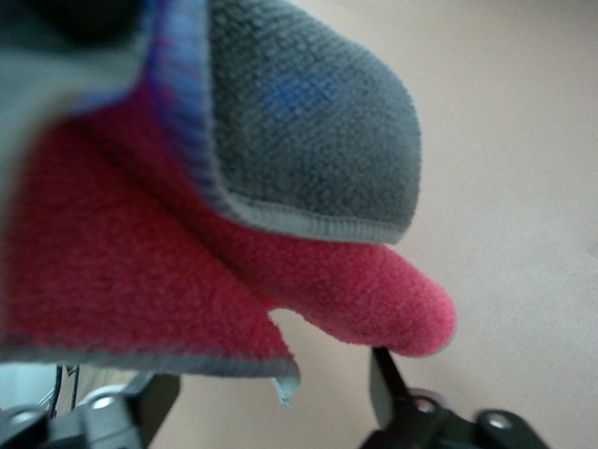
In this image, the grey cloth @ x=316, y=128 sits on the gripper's right.
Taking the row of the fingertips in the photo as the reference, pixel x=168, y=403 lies below it.
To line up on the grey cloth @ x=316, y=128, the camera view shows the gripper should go up.
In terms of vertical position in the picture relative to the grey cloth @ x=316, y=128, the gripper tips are further down.
